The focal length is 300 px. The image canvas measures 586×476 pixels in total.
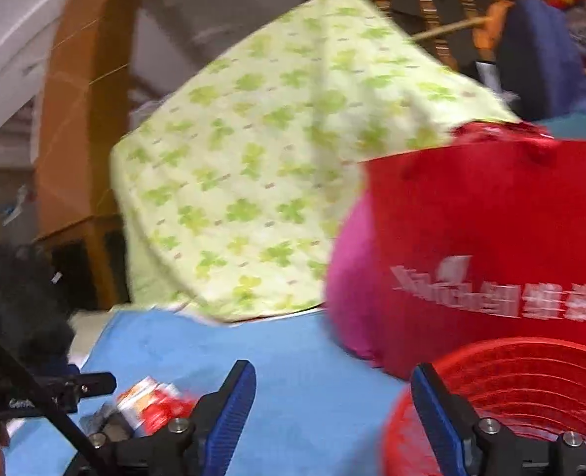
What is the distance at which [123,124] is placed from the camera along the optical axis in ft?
4.117

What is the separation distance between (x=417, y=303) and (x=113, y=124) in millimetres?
1448

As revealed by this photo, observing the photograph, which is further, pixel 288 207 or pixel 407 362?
pixel 288 207

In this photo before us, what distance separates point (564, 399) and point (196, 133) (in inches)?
51.92

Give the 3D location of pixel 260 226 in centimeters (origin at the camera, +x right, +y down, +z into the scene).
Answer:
(-11.8, -4.4, 111.1)

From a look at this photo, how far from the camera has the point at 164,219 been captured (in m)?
1.103

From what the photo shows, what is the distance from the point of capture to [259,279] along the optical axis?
989 mm

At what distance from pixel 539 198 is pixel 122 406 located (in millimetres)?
609

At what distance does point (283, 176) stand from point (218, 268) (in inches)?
15.91

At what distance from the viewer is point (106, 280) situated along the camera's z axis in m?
1.031

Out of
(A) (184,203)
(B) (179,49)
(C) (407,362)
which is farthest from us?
(B) (179,49)

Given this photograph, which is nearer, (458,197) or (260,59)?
(458,197)

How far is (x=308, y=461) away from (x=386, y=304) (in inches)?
9.16

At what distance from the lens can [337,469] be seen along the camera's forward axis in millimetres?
253

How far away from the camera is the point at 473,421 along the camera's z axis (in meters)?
0.063

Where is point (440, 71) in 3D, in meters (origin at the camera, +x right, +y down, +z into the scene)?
(0.386, -0.487, 0.686)

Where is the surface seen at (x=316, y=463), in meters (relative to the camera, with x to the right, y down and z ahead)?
(0.020, 0.247, 0.267)

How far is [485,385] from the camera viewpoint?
0.209m

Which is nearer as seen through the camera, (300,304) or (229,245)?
(300,304)

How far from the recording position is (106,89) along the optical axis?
3.601ft

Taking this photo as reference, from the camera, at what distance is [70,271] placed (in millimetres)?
1030

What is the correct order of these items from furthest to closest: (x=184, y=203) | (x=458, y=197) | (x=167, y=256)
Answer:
(x=184, y=203)
(x=167, y=256)
(x=458, y=197)

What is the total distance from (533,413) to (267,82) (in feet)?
4.215
